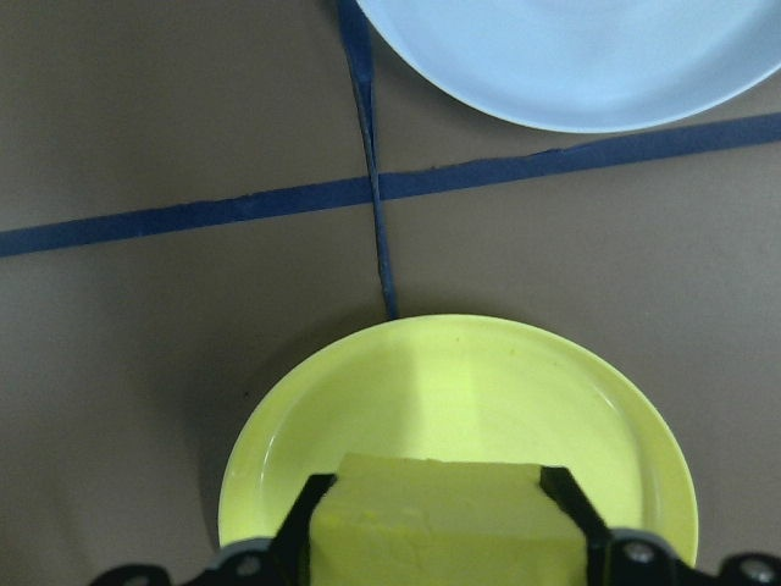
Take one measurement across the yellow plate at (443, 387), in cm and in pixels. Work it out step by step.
Real size ≈ 17.8 cm
Opposite edges: (245, 426), (674, 442)
Size in pixels = sqrt((674 - 245)^2 + (442 - 426)^2) = 429 px
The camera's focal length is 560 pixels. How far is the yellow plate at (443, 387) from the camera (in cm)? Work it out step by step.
Distance from the camera = focal length * real size / size in pixels = 560 * 17.8 / 429 = 23.2 cm
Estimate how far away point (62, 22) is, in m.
0.218
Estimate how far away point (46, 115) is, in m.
0.227
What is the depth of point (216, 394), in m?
0.249
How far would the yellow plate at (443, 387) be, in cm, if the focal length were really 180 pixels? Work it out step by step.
Distance from the camera = focal length * real size / size in pixels = 180 * 17.8 / 429 = 7.5 cm
